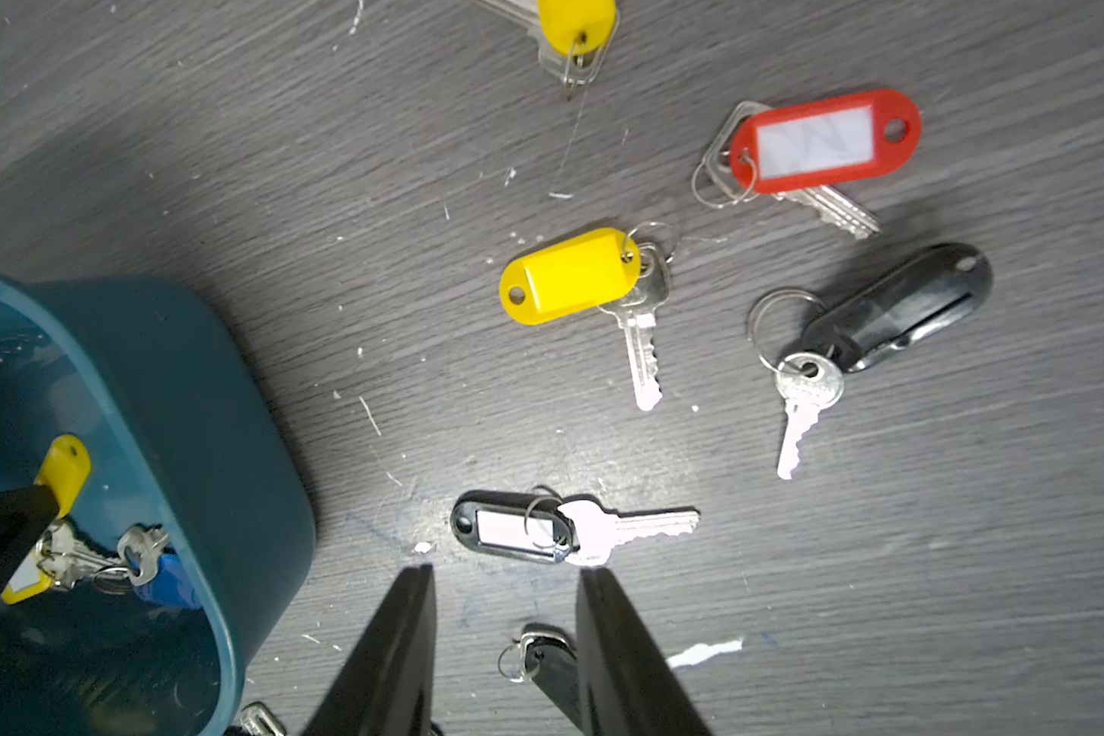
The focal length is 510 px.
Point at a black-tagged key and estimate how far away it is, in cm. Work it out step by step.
Location: (930, 293)
Edges: (881, 278), (916, 343)
Size in the image = √((916 - 881)² + (343 - 278)²) = 74 px
Actual size ≈ 2.1 cm
Distance from the camera = focal length · actual size / size in the image = 510 · 2.1 / 74 = 14.5 cm
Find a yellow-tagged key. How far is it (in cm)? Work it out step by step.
Location: (574, 274)
Edges: (502, 300), (638, 253)
Size in the image = √((638 - 502)² + (300 - 253)²) = 144 px
Actual size ≈ 4.9 cm
Distance from the camera = focal length · actual size / size in the image = 510 · 4.9 / 144 = 17.4 cm
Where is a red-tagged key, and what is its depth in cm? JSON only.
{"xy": [849, 138], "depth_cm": 14.4}
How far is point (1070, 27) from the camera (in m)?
0.129
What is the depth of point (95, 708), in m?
0.220
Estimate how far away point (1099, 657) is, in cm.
15.8
